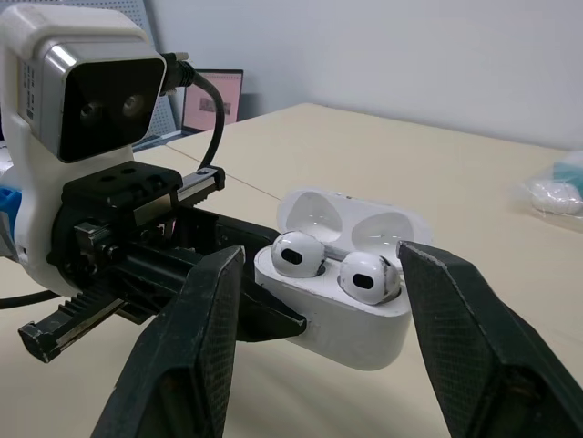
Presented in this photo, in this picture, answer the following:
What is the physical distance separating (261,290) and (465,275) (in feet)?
0.208

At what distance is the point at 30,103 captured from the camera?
0.115 metres

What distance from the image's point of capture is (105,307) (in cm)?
12.6

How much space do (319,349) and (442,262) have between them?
0.055m

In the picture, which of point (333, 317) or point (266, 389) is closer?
point (333, 317)

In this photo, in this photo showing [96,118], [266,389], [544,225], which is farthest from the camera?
[544,225]

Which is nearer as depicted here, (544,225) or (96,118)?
(96,118)

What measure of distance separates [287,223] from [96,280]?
76mm

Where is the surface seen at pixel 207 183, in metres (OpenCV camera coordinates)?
(-0.042, -0.019, 0.176)

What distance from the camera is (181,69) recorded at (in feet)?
0.485

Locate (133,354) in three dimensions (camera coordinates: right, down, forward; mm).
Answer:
(-28, 23, 62)

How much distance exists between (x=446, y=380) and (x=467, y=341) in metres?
0.014

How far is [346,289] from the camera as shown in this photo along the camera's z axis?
10.5 centimetres

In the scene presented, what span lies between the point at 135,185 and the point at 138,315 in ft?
0.162

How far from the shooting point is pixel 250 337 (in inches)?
4.66

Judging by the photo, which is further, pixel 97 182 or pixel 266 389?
pixel 266 389

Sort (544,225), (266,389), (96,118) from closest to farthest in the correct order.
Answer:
1. (96,118)
2. (266,389)
3. (544,225)

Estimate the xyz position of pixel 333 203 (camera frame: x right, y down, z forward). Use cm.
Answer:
(1.5, -0.6, 13.0)

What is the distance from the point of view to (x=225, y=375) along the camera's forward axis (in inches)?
2.98

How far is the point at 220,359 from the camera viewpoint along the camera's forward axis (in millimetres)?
72

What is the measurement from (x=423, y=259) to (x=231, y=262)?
0.153 ft

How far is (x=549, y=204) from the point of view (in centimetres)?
39.7

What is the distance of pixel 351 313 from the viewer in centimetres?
10.3
